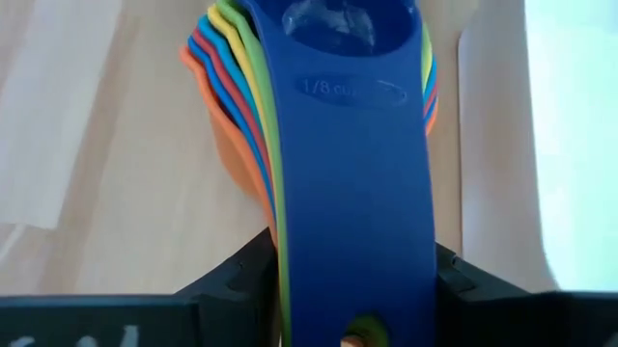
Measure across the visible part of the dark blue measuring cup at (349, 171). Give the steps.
Actual size ≈ 3.2 cm
Edges: (283, 176), (428, 167)
Size in pixels = √((428 − 283)² + (176 − 167)²) = 145 px
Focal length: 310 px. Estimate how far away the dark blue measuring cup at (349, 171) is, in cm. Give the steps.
Distance from the camera = focal length × actual size ÷ size in pixels = 310 × 3.2 ÷ 145 = 6.8 cm
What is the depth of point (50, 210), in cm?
15.7
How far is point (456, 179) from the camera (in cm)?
17.5
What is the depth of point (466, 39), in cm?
18.3
